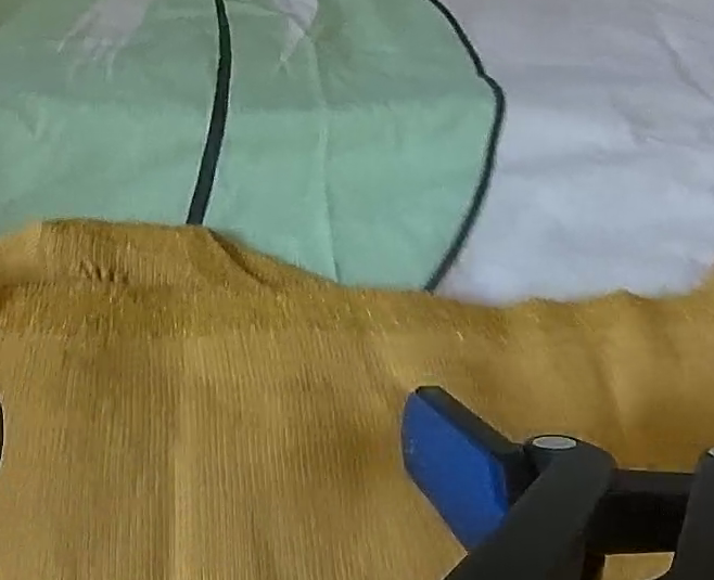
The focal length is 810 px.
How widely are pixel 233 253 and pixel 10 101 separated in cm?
9.6

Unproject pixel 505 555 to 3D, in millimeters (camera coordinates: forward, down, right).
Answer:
(81, 28, 16)

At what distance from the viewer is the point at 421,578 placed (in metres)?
0.183

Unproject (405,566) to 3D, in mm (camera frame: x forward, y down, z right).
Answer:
(184, 65, 13)

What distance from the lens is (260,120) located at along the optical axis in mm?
266

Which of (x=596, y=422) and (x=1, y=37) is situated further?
(x=1, y=37)

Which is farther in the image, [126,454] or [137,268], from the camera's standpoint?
[137,268]

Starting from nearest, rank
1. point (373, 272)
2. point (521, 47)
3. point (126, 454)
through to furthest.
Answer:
point (126, 454)
point (373, 272)
point (521, 47)

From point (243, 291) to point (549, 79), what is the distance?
0.161 meters

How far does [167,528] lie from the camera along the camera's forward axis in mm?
179

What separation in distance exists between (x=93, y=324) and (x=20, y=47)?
127 mm

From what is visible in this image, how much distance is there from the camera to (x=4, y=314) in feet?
0.659

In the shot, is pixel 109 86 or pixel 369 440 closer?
pixel 369 440

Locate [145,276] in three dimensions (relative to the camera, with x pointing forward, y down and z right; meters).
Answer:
(0.227, -0.003, -0.061)

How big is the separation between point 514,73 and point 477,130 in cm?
4.2

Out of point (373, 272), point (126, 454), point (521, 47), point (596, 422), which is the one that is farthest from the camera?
point (521, 47)

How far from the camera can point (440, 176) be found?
0.269 metres

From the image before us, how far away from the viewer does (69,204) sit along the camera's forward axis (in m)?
0.236

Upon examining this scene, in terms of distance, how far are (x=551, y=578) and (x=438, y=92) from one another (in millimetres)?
236

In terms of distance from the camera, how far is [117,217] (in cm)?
23.7

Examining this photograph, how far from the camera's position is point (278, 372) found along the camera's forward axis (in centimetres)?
21.0

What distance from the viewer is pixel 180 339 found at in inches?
8.32

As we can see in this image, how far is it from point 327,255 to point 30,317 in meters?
0.090
